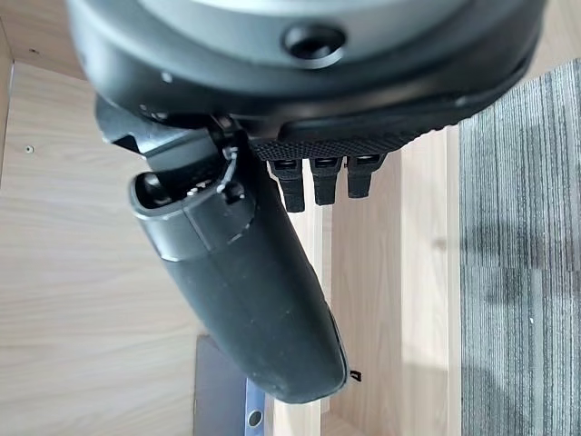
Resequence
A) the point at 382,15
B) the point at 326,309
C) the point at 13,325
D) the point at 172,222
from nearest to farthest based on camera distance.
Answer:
the point at 382,15 → the point at 172,222 → the point at 326,309 → the point at 13,325

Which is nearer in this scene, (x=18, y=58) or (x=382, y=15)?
(x=382, y=15)

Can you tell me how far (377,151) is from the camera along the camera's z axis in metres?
0.077

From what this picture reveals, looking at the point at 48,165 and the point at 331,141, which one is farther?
the point at 48,165

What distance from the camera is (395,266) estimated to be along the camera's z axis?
469 millimetres

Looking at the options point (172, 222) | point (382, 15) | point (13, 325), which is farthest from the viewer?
point (13, 325)

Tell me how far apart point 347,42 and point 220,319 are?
0.072 meters

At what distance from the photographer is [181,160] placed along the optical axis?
6.0cm

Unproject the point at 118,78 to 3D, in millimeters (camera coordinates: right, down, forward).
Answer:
(-31, -27, 50)

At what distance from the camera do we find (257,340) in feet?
0.283

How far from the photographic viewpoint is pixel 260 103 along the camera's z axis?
0.050 metres

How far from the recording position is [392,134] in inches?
2.49

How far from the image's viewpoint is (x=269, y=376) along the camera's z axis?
94 mm

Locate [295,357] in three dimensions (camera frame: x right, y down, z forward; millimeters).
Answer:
(2, 44, 94)

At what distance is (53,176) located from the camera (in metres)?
0.392

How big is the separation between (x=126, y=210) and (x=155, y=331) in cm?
20.3

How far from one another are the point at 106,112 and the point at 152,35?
2.6cm

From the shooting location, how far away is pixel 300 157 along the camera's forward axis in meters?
0.076

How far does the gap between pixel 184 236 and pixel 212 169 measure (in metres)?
0.017

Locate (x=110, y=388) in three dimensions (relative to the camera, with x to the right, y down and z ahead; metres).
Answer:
(-0.269, 0.240, 0.410)

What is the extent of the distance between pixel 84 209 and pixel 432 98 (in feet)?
1.612

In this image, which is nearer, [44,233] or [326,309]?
[326,309]

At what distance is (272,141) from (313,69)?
0.019 m
